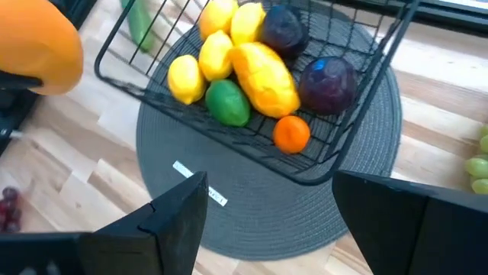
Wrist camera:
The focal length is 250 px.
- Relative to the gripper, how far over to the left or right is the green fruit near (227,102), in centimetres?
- left by 3.7 cm
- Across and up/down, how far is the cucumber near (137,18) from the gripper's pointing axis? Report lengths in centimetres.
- left by 20.0 cm, then up by 9.9 cm
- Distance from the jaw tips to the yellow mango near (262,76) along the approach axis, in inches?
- about 8.0 in
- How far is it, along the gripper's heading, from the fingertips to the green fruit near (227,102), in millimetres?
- about 206 mm
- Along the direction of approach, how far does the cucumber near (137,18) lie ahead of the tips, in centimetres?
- about 36.6 cm
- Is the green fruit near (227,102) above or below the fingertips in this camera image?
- above
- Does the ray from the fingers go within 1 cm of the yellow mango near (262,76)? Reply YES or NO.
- NO
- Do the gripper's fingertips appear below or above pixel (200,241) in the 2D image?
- above
